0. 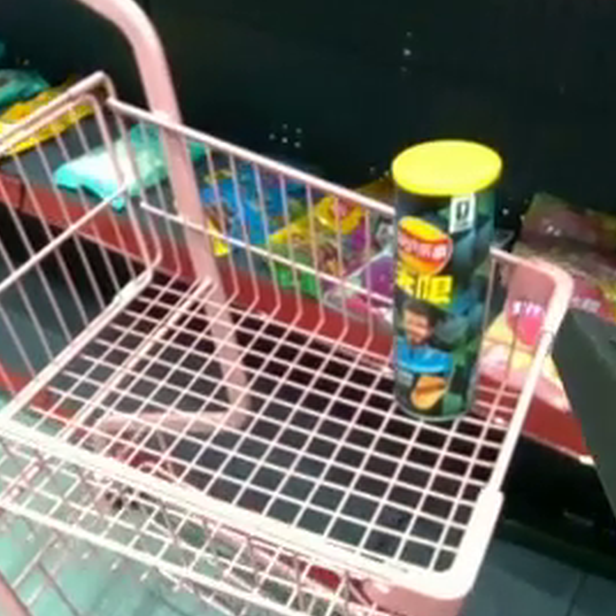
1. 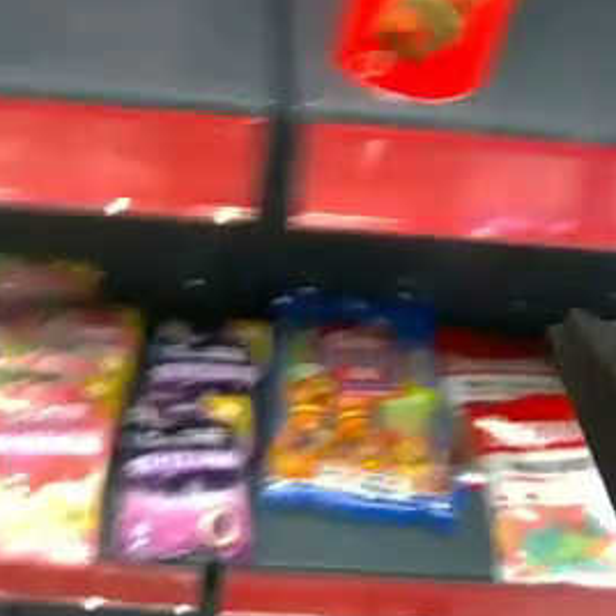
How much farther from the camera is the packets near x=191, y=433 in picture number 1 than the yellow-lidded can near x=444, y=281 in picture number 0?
13.9 cm
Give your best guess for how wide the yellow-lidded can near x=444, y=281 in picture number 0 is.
~6.9 cm
